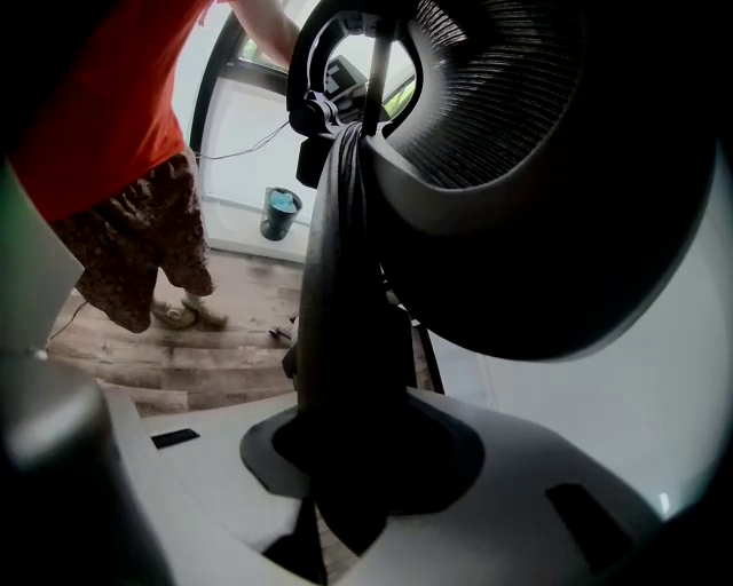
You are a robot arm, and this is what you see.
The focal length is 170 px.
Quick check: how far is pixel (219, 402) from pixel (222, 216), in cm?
~105 cm
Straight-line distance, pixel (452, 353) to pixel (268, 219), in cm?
167 cm or so.
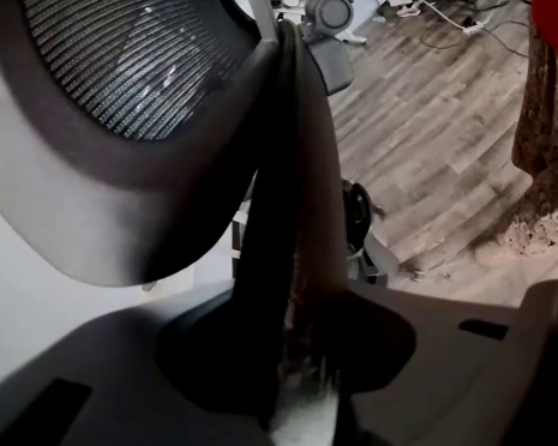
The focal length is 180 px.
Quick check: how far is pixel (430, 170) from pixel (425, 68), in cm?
~89 cm
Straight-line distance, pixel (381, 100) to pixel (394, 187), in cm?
77 cm or so.
